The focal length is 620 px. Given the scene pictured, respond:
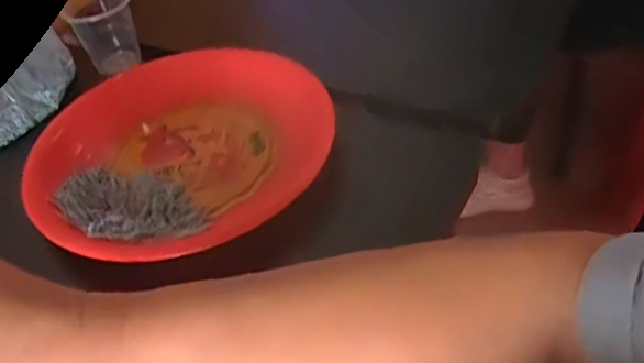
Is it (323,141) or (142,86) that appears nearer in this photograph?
(323,141)

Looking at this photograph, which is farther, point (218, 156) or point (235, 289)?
point (218, 156)

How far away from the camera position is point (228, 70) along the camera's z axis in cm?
52.3

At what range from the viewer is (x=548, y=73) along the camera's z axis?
90.3 centimetres

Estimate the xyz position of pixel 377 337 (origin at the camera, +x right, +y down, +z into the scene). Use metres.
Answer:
(0.026, 0.074, 0.293)

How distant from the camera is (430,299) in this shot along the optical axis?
30.1 centimetres

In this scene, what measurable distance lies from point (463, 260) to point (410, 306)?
0.037 m

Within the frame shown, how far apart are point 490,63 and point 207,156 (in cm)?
64.3

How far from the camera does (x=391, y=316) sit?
297 mm

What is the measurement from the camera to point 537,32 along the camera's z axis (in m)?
0.822

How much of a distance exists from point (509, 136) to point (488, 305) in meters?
0.925

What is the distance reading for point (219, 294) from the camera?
0.938 ft

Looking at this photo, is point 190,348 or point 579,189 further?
point 579,189

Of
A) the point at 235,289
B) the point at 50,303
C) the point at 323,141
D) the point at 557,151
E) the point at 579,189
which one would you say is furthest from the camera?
the point at 579,189

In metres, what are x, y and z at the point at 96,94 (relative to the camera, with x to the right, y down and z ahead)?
(-0.197, -0.076, 0.540)

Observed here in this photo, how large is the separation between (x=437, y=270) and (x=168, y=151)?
0.856 ft

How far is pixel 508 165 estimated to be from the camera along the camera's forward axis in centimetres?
124.9

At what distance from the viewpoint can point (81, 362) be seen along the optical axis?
246 millimetres

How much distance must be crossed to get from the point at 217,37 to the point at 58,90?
0.351 m

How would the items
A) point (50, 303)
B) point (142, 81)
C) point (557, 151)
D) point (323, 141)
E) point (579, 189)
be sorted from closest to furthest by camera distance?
point (50, 303) → point (323, 141) → point (142, 81) → point (557, 151) → point (579, 189)

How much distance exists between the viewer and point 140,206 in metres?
0.437

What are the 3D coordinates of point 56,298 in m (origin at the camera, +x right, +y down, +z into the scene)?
(-0.109, 0.048, 0.254)

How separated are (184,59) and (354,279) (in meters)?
0.300
